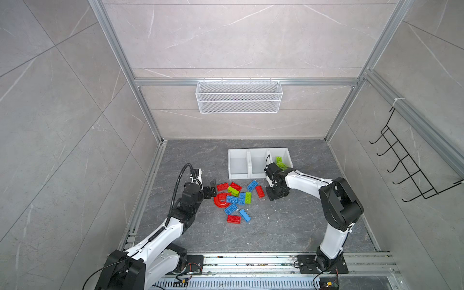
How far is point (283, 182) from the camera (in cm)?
70.6
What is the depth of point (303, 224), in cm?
86.7
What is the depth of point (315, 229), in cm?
84.9
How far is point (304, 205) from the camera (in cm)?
93.2
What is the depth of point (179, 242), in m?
0.814
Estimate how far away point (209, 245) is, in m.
0.805
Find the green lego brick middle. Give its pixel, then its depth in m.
(248, 195), 0.959 m
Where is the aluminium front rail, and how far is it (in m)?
(361, 265), 0.766 m
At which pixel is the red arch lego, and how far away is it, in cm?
(220, 200), 92.9 cm
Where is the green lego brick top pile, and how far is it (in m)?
(234, 192), 0.946 m
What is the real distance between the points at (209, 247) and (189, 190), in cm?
33.4
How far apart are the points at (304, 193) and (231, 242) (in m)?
0.468
